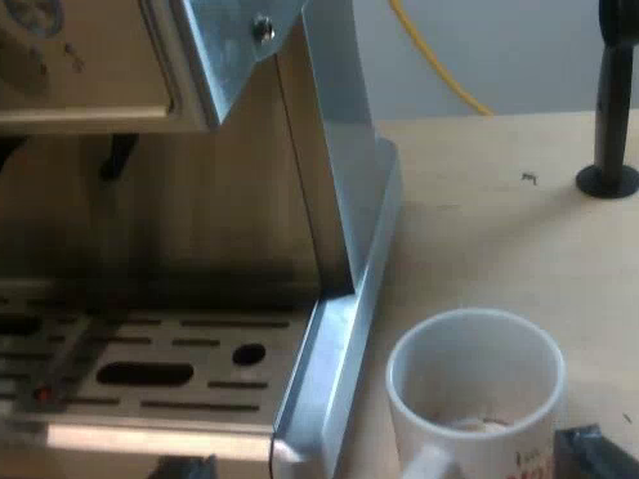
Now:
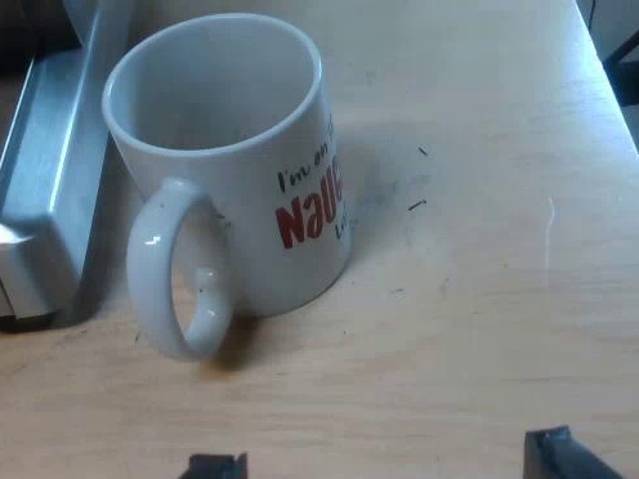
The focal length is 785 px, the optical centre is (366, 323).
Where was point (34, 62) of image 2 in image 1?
[317, 304]
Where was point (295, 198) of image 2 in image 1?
[525, 471]
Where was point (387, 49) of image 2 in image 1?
[597, 312]
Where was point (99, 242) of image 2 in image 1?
[341, 452]
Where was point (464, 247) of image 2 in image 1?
out of view
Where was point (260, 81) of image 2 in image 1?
[501, 358]
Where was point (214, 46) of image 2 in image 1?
[470, 329]
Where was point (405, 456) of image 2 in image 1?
out of view
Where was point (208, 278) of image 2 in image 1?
out of view
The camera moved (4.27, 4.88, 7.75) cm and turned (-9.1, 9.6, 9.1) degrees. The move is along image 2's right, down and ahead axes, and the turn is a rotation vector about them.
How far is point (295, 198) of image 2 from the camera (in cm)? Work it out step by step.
In image 1: (525, 471)
Lens distortion: small
Corrected for the turn = (525, 471) rotated by (9.1, -9.6, -9.1) degrees = (401, 327)
Disparity in y = 327 - 198 = 129 px
Pixels from centre = 327 - 323 = 4 px
Depth = (focal length × move down - pixels from centre × move ahead) / disparity = (785 × 4.88 - 4 × 7.75) / 129 = (3830.8 - 31) / 129 = 3799.8 / 129 = 29.5 cm
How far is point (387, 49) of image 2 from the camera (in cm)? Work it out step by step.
In image 1: (597, 312)
Lens distortion: small
Corrected for the turn = (597, 312) rotated by (9.1, -9.6, -9.1) degrees = (448, 163)
Disparity in y = 163 - 49 = 114 px
Pixels from centre = 163 - 323 = -160 px
Depth = (focal length × move down - pixels from centre × move ahead) / disparity = (785 × 4.88 - (-160) × 7.75) / 114 = (3830.8 - (-1240)) / 114 = 5070.8 / 114 = 44.5 cm
